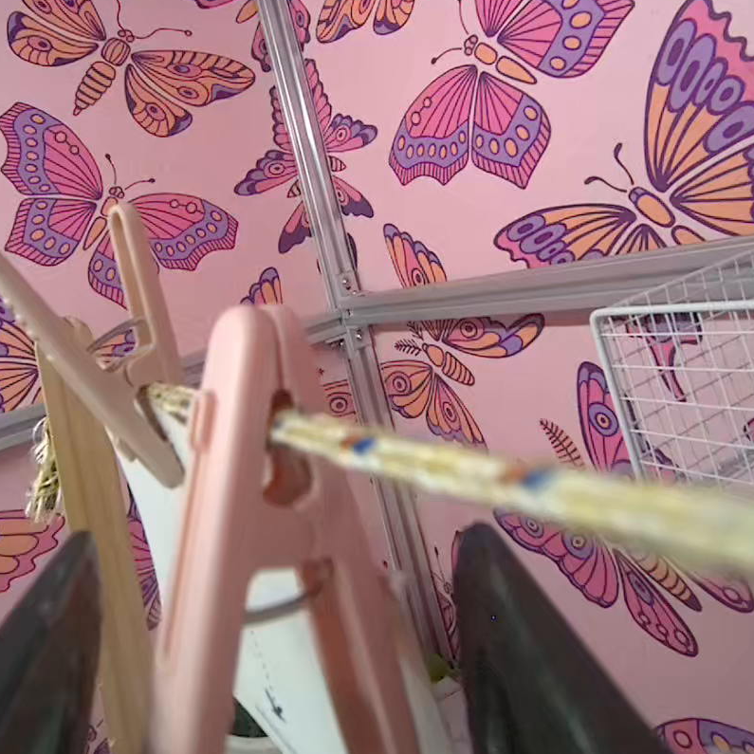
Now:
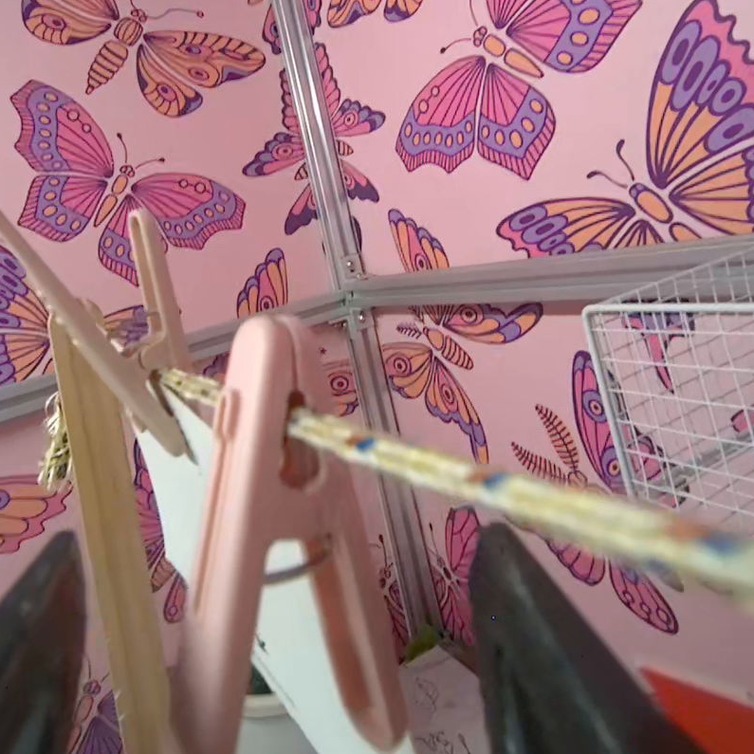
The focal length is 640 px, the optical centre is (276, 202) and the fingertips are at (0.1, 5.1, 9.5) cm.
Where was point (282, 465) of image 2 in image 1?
[268, 479]
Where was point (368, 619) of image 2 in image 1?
[374, 656]
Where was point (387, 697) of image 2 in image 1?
[397, 740]
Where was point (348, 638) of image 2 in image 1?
[352, 677]
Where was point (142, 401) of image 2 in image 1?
[128, 421]
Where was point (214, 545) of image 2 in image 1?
[188, 567]
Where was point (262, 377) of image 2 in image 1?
[240, 374]
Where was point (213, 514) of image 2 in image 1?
[187, 533]
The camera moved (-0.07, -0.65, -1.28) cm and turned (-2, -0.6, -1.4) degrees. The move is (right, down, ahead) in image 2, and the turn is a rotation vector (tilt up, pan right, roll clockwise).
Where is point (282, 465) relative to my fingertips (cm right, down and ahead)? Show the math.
Same point in image 1: (268, 479)
Lens distortion: small, but non-square pixels can throw off triangulation
Depth ≈ 8.7 cm
Right of the camera ≈ 0.1 cm
Down from the camera ≈ 3.3 cm
Offset = (right, down, depth) - fingertips = (0.1, 3.3, 8.7) - (0.1, 5.1, 9.5) = (0.0, -1.8, -0.8) cm
Between the fingers? no
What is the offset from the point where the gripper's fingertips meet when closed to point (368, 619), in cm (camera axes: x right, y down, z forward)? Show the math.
Same point in image 1: (374, 656)
Lens distortion: small, but non-square pixels can throw off triangulation
Depth ≈ 8.8 cm
Right of the camera ≈ 1.3 cm
Down from the camera ≈ 5.4 cm
Offset = (right, down, depth) - fingertips = (1.3, 5.4, 8.8) - (0.1, 5.1, 9.5) = (1.2, 0.3, -0.7) cm
Between the fingers? yes
